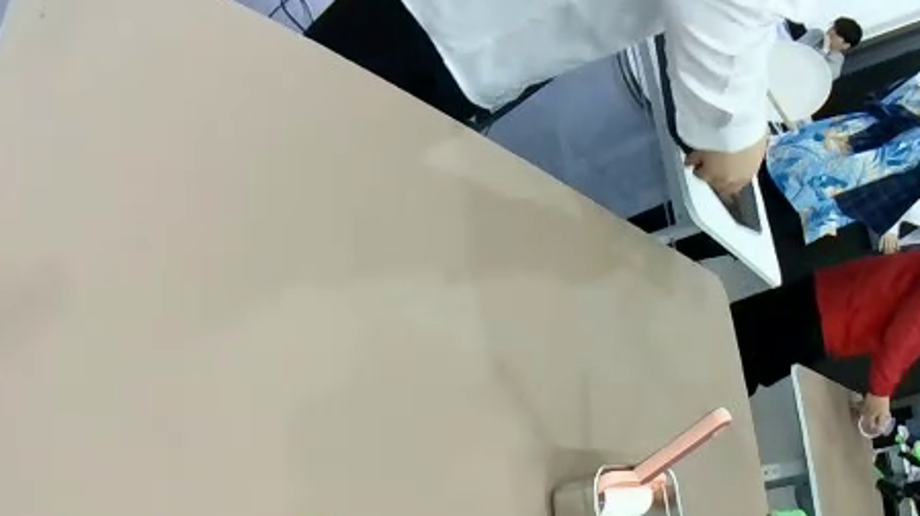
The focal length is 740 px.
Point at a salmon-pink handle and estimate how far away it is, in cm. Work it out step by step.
Location: (693, 439)
Edge pixels: (635, 478), (729, 412)
Apparent size = sqrt((729 - 635)^2 + (478 - 412)^2) = 115 px
Physical size ≈ 11.0 cm
Distance from the camera = focal length * physical size / apparent size = 740 * 11.0 / 115 = 70.8 cm
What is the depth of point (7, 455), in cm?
29.6
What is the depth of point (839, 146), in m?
2.059
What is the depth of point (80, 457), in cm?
33.1
